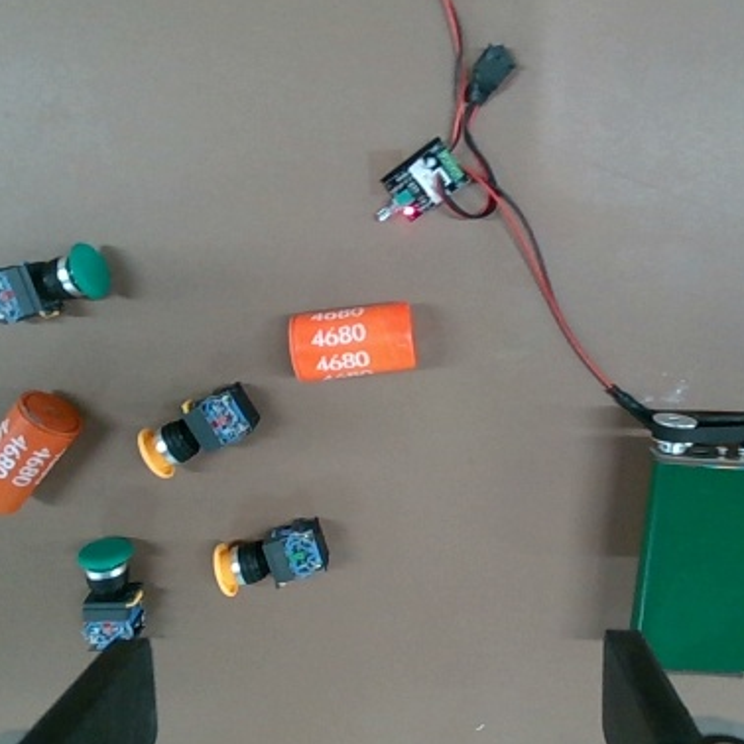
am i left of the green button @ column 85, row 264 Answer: nope
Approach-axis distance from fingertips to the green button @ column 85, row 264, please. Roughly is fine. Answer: 35 cm
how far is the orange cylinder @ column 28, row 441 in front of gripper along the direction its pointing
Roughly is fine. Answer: 35 cm
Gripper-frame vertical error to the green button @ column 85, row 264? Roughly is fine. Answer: 10 cm up
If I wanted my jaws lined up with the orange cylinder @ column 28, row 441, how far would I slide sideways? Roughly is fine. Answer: 26 cm to the left
